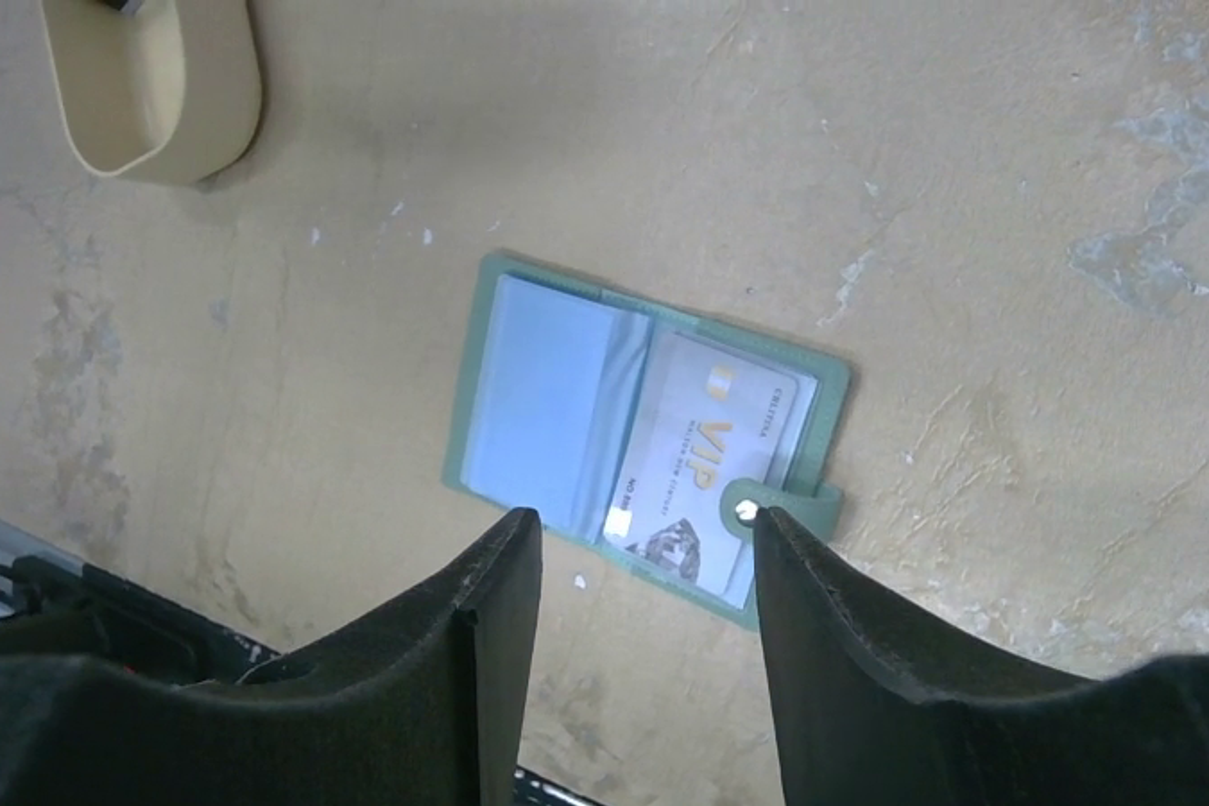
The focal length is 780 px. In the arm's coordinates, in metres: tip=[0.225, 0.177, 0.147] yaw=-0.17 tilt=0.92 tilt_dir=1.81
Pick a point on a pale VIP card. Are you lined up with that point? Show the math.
Pale VIP card: pixel (715, 402)
Spot straight below the gripper: (830, 457)
Error right in the image ≈ -0.041 m
Error up in the image ≈ 0.018 m
Image right, in the arm's axes = (cos(yaw), sin(yaw)) = (cos(-0.17), sin(-0.17)) = (0.986, -0.169)
Image up, in the arm's axes = (-sin(yaw), cos(yaw)) = (0.169, 0.986)
Move = error right · image right + error up · image up = -0.041 · (0.986, -0.169) + 0.018 · (0.169, 0.986) = (-0.037, 0.025) m
Goal = tip + move = (0.225, 0.177) + (-0.037, 0.025) = (0.188, 0.202) m
Length of the move = √((-0.037)² + 0.025²) = 0.045 m
Lined up (within 0.02 m)? 0.045 ≥ 0.02, so no
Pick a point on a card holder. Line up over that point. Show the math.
Card holder: pixel (568, 394)
Spot straight below the gripper: (830, 457)
Error right in the image ≈ -0.100 m
Error up in the image ≈ 0.021 m
Image right, in the arm's axes = (cos(yaw), sin(yaw)) = (cos(-0.17), sin(-0.17)) = (0.986, -0.169)
Image up, in the arm's axes = (-sin(yaw), cos(yaw)) = (0.169, 0.986)
Move = error right · image right + error up · image up = -0.100 · (0.986, -0.169) + 0.021 · (0.169, 0.986) = (-0.095, 0.038) m
Goal = tip + move = (0.225, 0.177) + (-0.095, 0.038) = (0.130, 0.215) m
Length of the move = √((-0.095)² + 0.038²) = 0.102 m
Lined up before the move (within 0.02 m)? 0.102 ≥ 0.02, so no
